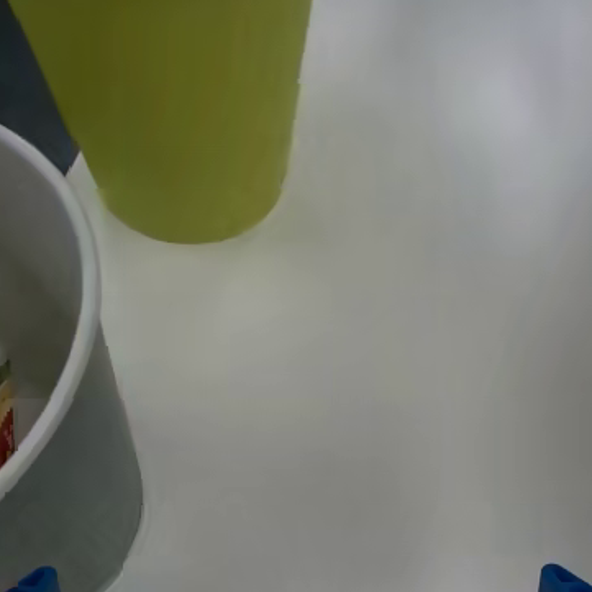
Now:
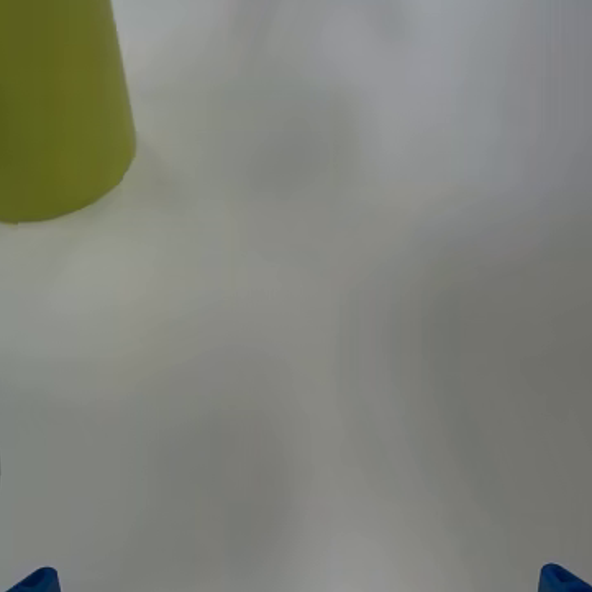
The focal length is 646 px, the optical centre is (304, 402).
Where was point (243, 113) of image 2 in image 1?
[394, 156]
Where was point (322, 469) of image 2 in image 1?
[459, 544]
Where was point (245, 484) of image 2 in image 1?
[385, 548]
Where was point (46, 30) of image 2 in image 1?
[258, 81]
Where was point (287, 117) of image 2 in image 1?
[438, 166]
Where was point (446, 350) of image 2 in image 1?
[583, 439]
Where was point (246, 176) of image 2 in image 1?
[396, 225]
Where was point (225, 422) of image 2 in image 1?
[368, 482]
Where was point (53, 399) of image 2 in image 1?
[202, 433]
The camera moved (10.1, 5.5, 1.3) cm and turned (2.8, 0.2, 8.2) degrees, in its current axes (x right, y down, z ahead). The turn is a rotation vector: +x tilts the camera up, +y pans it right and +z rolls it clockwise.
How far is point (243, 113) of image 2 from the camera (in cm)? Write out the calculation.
Match in image 1: (394, 156)
Lens distortion: small
With the camera's turn undone = (394, 156) rotated by (-2.8, -0.2, -8.2) degrees = (357, 182)
Parallax in x = 357 - 243 = 114 px
Pixels from centre = 357 - 304 = 53 px
Depth = (focal length * move right - pixels from centre * move ahead) / parallax = (646 * 10.1 - 53 * 1.3) / 114 = (6524.6 - 68.9) / 114 = 6455.7 / 114 = 56.6 cm
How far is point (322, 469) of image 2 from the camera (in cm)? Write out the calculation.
Match in image 1: (459, 544)
Lens distortion: small
With the camera's turn undone = (459, 544) rotated by (-2.8, -0.2, -8.2) degrees = (479, 553)
Parallax in x = 479 - 322 = 157 px
Pixels from centre = 479 - 304 = 175 px
Depth = (focal length * move right - pixels from centre * move ahead) / parallax = (646 * 10.1 - 175 * 1.3) / 157 = (6524.6 - 227.5) / 157 = 6297.1 / 157 = 40.1 cm
